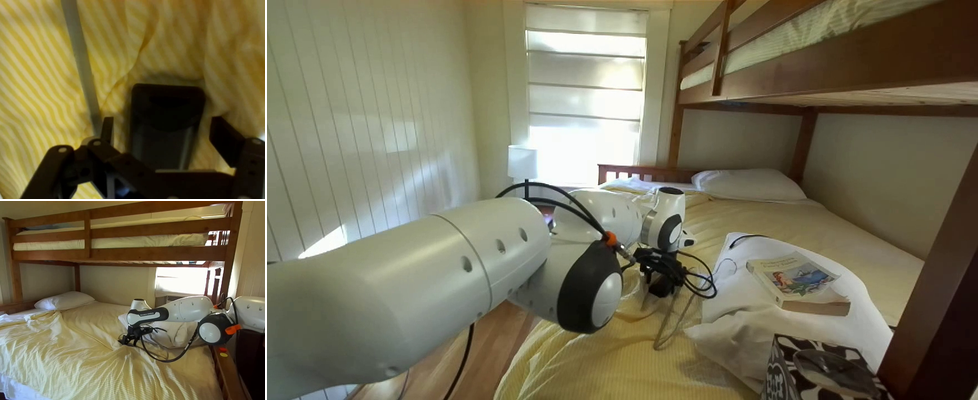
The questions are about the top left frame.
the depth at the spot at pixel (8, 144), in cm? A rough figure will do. 18 centimetres.
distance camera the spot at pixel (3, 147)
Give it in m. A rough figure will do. 0.18 metres.
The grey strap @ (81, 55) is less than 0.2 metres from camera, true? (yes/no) Yes.
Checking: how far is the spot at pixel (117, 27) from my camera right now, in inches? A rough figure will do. 5 inches.
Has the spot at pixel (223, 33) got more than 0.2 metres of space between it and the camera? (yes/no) No.
